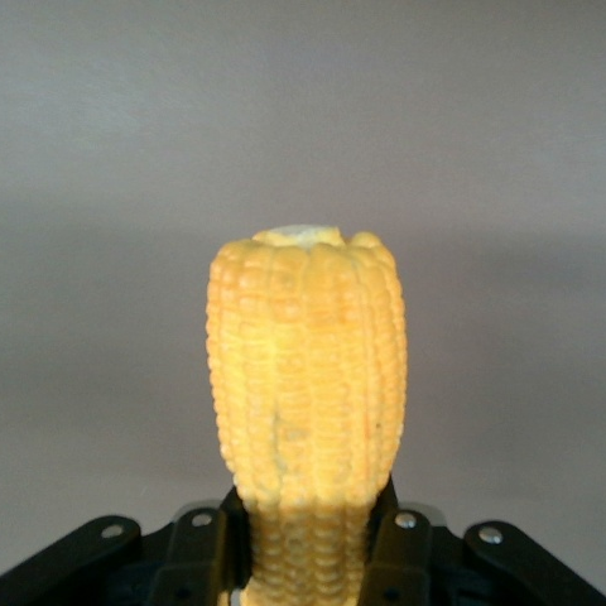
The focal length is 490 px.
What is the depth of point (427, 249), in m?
0.29
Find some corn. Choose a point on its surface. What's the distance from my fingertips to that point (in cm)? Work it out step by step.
Where the fingertips would meet: pixel (322, 482), depth ≈ 16.4 cm
Corn: pixel (307, 344), depth ≈ 11.0 cm
Ahead = object depth - fingertip depth = 11.0 - 16.4 = -5.4 cm
Right of the fingertips ≈ 0.0 cm
Down from the fingertips ≈ -5.1 cm
Distance = √(ahead² + right² + down²) = √((-5.4)² + 0.0² + (-5.1)²) = 7.4 cm
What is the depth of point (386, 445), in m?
0.12
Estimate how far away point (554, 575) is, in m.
0.10
